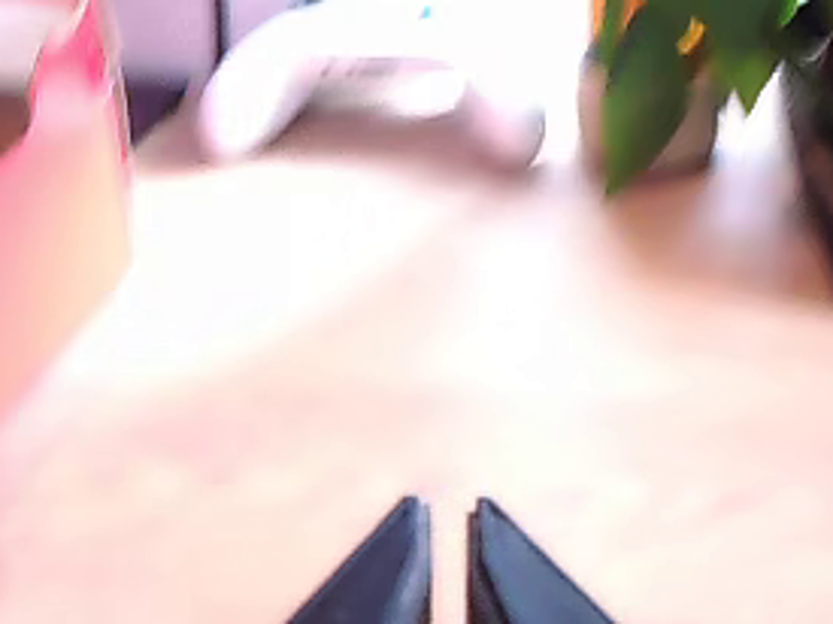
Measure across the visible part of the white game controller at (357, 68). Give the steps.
True size ≈ 12.8 cm
Endpoints: (220, 64), (505, 73)
Size in the image = sqrt((505 - 220)^2 + (73 - 64)^2) = 285 px
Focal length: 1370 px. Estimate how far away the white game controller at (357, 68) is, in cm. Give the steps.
Depth = focal length * true size / size in the image = 1370 * 12.8 / 285 = 61.5 cm
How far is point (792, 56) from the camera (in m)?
0.482
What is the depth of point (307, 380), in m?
0.449
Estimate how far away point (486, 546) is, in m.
0.117
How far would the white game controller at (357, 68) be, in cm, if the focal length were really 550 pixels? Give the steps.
Depth = focal length * true size / size in the image = 550 * 12.8 / 285 = 24.7 cm
